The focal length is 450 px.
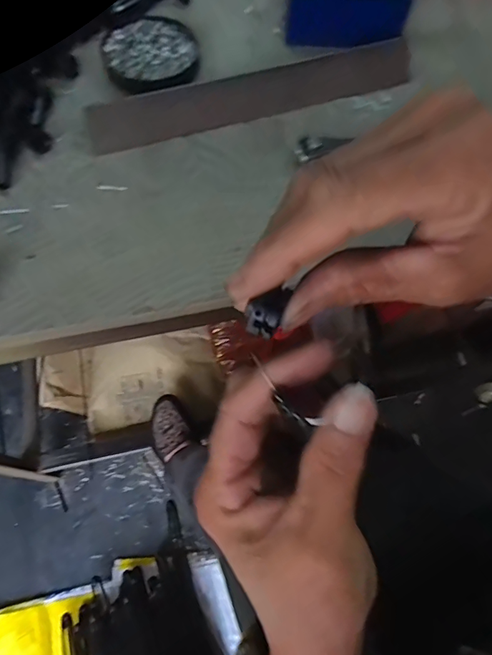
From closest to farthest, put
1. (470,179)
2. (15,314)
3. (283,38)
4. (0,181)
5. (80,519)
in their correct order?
1. (470,179)
2. (15,314)
3. (0,181)
4. (283,38)
5. (80,519)

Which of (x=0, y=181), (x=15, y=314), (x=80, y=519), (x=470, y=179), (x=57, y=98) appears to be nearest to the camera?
(x=470, y=179)

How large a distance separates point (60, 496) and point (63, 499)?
1.1 centimetres

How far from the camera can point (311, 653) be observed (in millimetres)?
158

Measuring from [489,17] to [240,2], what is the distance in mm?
245

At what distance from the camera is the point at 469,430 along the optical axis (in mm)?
1058

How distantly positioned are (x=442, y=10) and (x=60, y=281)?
0.452 m

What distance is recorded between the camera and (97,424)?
96.8cm

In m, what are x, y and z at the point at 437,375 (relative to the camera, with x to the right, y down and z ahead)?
(0.461, 0.115, 1.079)

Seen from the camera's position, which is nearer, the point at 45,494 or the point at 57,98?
the point at 57,98

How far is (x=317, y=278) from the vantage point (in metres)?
0.141

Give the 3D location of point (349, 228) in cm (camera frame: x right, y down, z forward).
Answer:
(2.8, -2.7, 12.0)

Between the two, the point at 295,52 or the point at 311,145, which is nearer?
the point at 311,145

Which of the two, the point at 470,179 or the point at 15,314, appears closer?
the point at 470,179

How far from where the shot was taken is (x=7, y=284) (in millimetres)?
316

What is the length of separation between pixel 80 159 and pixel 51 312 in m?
0.138

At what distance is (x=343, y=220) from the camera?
0.119 metres

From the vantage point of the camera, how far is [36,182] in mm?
353

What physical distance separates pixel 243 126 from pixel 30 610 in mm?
1030

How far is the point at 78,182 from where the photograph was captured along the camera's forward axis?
0.355 m

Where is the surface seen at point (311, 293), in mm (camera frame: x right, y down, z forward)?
(21, -11, 142)

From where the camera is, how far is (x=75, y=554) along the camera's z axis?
97.4 centimetres
